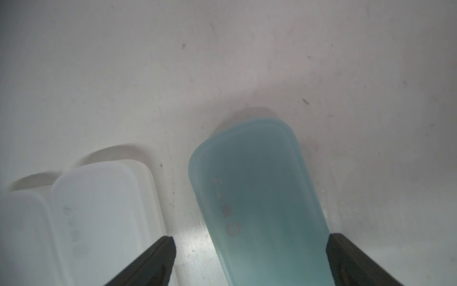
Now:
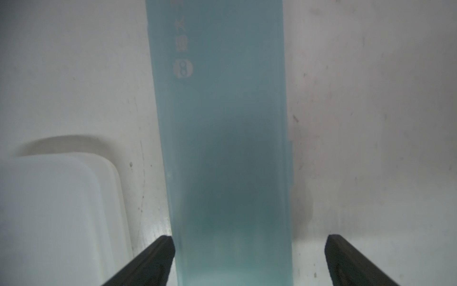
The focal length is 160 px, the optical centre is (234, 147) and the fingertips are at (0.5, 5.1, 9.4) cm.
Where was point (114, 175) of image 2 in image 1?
[148, 175]
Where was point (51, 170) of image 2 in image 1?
[102, 175]
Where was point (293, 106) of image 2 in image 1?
[302, 89]
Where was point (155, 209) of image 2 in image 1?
[184, 203]
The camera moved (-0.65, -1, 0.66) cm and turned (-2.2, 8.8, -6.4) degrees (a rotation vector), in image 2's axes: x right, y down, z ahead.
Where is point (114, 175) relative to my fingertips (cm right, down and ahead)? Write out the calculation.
In image 1: (148, 175)
Lens distortion: small
With the camera's turn undone = (148, 175) rotated by (2.2, -8.8, 6.4) degrees = (111, 159)
Shift in y = 159 - 175 = -16 px
Pixels from centre = 159 - 147 = 12 px
Depth = (focal length * move down - pixels from centre * move ahead) / shift = (160 * (-1) - 12 * 0.66) / (-16) = (-160 - 7.92) / (-16) = -167.92 / (-16) = 10.5 cm
Right of the camera = (x - centre x) * depth / focal length = (114 - 234) * 10.5 / 160 = -7.9 cm
Down from the camera = (y - centre y) * depth / focal length = (175 - 147) * 10.5 / 160 = 1.8 cm
From the fingertips = (right, down, depth) - fingertips = (-7.9, 1.8, 10.5) - (0.5, 5.1, 9.4) = (-8.4, -3.3, 1.1) cm
Would the fingertips close on that exact spot? no
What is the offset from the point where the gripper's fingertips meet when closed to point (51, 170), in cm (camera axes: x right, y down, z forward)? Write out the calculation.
In image 1: (102, 175)
Lens distortion: small
With the camera's turn undone = (102, 175) rotated by (2.2, -8.8, 6.4) degrees = (53, 154)
Shift in y = 154 - 170 = -16 px
Pixels from centre = 154 - 147 = 7 px
Depth = (focal length * move down - pixels from centre * move ahead) / shift = (160 * (-1) - 7 * 0.66) / (-16) = (-160 - 4.62) / (-16) = -164.62 / (-16) = 10.3 cm
Right of the camera = (x - centre x) * depth / focal length = (51 - 234) * 10.3 / 160 = -11.8 cm
Down from the camera = (y - centre y) * depth / focal length = (170 - 147) * 10.3 / 160 = 1.5 cm
From the fingertips = (right, down, depth) - fingertips = (-11.8, 1.5, 10.3) - (0.5, 5.1, 9.4) = (-12.3, -3.6, 0.9) cm
Would the fingertips close on that exact spot? no
